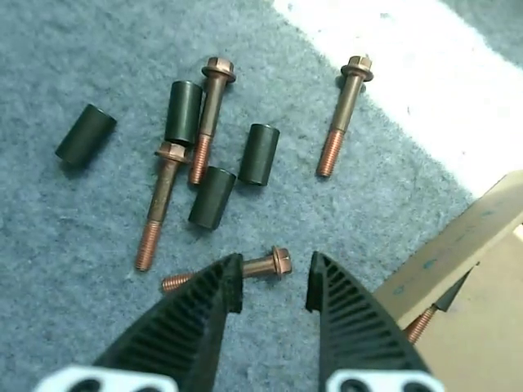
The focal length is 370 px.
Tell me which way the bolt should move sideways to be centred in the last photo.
Left
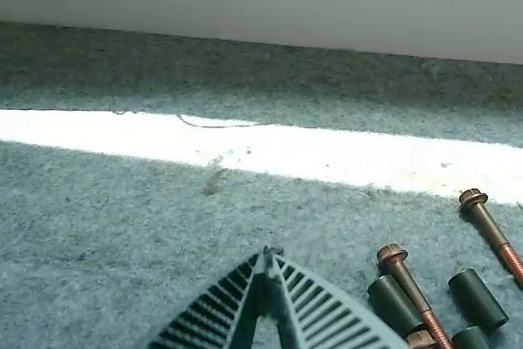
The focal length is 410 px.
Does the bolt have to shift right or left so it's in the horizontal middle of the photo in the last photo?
Left
